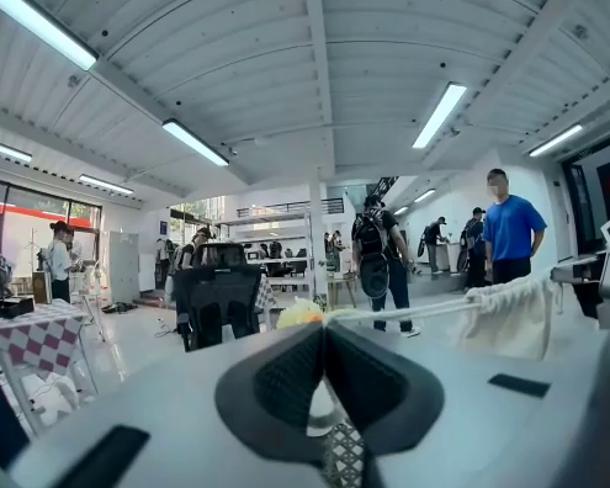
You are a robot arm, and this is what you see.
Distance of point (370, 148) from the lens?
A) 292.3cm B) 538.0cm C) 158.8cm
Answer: A) 292.3cm
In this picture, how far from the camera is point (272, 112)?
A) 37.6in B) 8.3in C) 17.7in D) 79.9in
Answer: D) 79.9in
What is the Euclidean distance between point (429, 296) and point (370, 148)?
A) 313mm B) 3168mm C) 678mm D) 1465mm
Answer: B) 3168mm
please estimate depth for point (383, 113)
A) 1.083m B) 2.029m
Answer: B) 2.029m
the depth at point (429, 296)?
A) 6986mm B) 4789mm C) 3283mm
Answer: C) 3283mm
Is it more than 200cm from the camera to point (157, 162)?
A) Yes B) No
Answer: A) Yes
